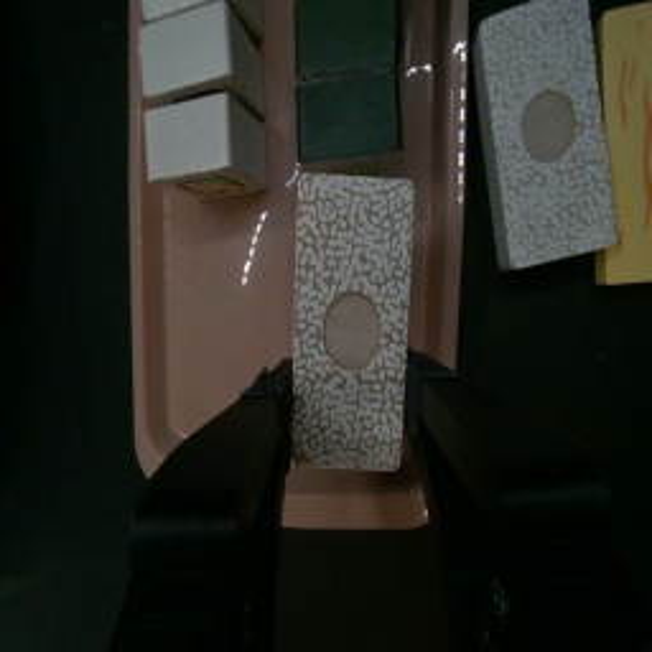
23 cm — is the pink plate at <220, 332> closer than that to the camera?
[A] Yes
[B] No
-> [A]
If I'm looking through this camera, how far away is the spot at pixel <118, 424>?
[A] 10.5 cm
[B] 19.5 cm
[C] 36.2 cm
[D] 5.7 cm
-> [B]
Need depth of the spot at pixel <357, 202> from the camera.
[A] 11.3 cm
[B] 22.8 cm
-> [A]
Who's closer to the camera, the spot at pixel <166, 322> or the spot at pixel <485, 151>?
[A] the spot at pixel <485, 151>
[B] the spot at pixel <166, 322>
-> [A]
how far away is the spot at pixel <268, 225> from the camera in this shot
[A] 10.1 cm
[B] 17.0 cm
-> [B]
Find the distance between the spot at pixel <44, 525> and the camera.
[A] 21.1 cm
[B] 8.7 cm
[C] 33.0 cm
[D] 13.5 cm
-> [A]
